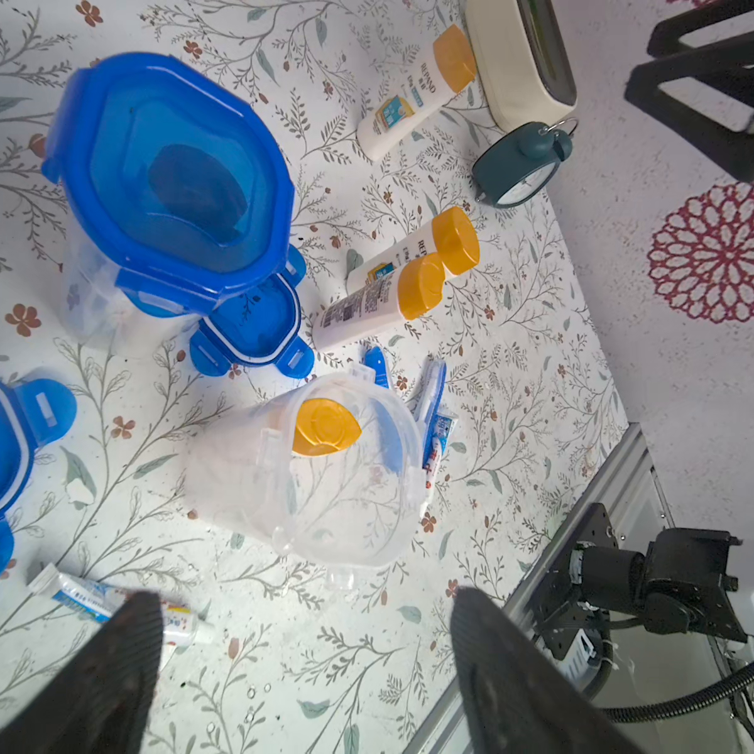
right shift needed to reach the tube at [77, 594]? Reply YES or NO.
NO
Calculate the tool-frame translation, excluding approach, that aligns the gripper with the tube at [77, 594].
Go 0.122 meters to the left and 0.104 meters down.
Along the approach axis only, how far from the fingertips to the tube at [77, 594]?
0.082 meters or so.
